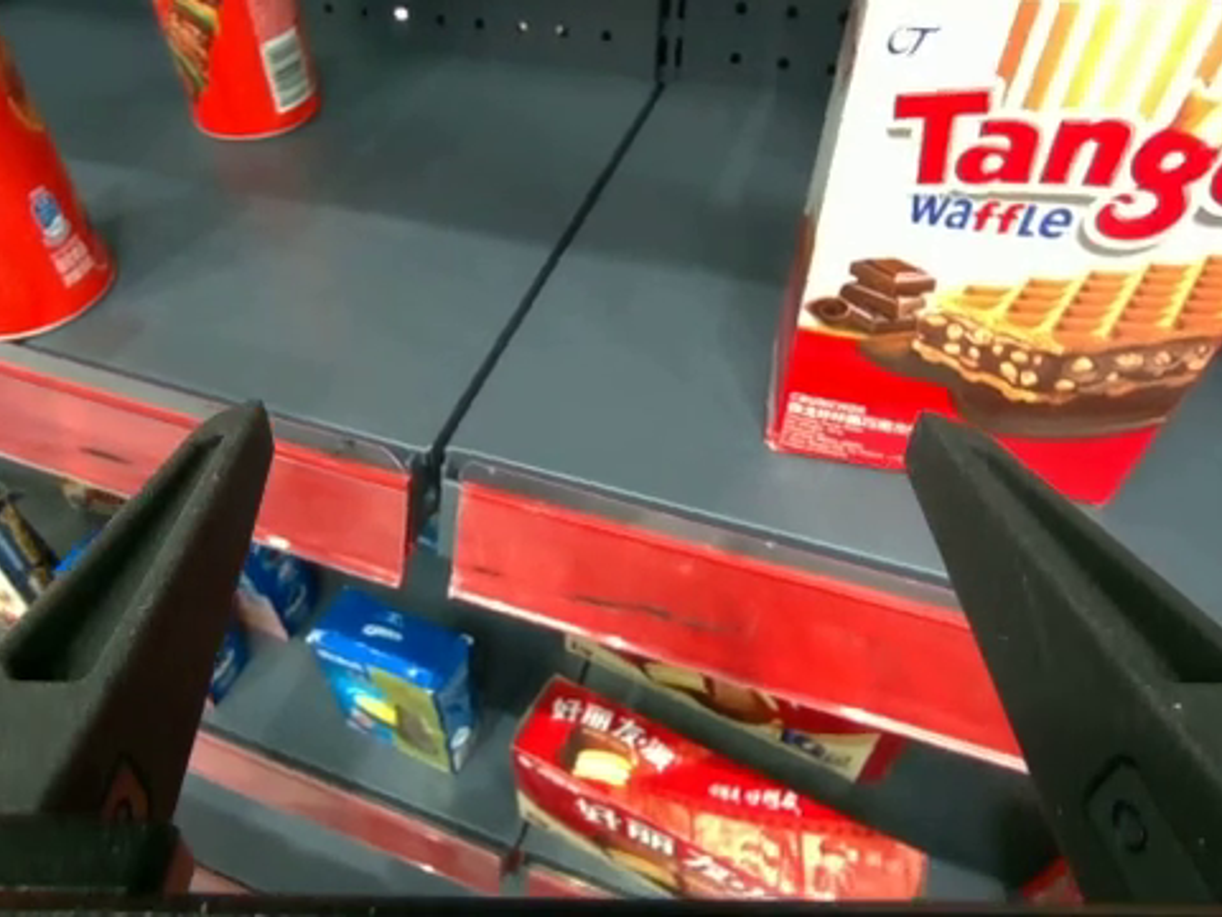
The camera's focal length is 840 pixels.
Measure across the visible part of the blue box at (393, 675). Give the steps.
Physical span ≈ 12.9 cm
Edges: (309, 640), (473, 710)
Apparent span = √((473 − 309)² + (710 − 640)²) = 178 px
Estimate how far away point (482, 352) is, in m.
0.314
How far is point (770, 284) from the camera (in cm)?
33.2
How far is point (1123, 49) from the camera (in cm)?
16.6
